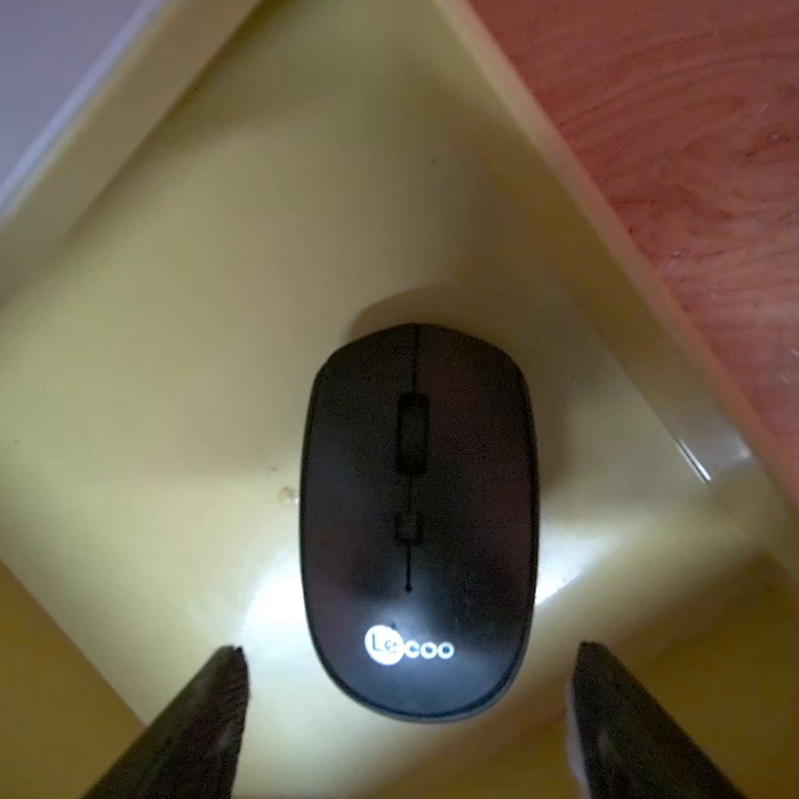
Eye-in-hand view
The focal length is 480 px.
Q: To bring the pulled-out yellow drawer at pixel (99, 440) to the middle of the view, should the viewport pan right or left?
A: left
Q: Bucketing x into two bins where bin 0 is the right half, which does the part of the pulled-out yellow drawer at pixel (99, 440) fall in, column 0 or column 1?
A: column 1
